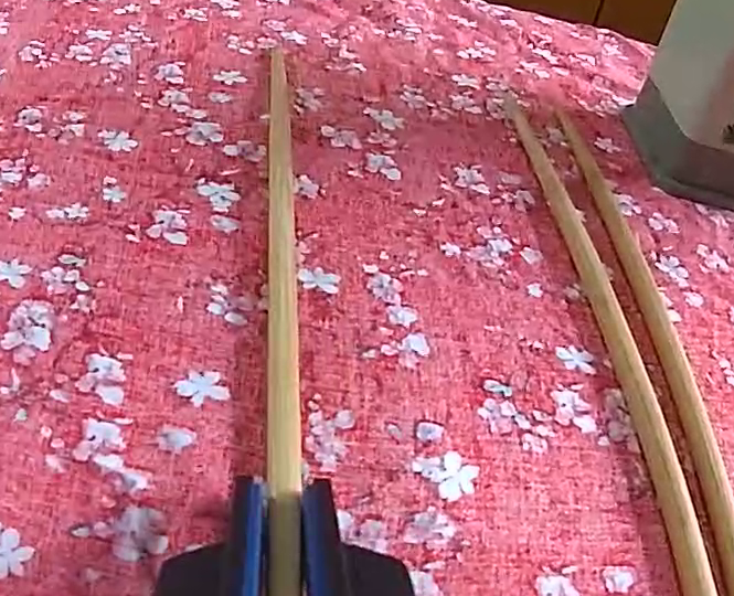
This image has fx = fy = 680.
### Could you work out the distance between the surface at (704,531) and the surface at (518,308)? Answer in mm. Leave out the unit.
77

### How far away from the viewer does the surface at (274,200) sit? Answer in mm. Leave out the unit.
187

### Which object has the greater depth, the surface at (704,531) or the surface at (715,57)?
surface at (715,57)

### Tell me how far into the scene the surface at (573,115) sits, measured from the camera. Answer in mm. Leave out the unit.
261

